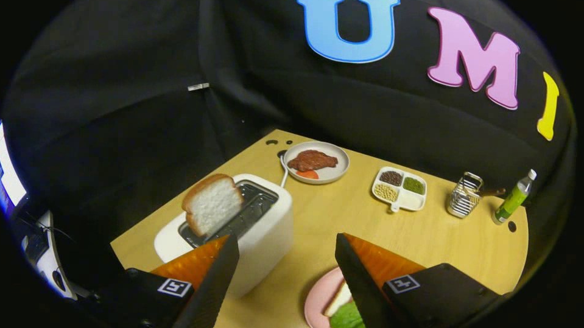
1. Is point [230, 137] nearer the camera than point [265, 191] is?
No.
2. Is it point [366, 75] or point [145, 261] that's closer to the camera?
Point [145, 261] is the nearer one.
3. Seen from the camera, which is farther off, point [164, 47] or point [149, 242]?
The farther one is point [164, 47].
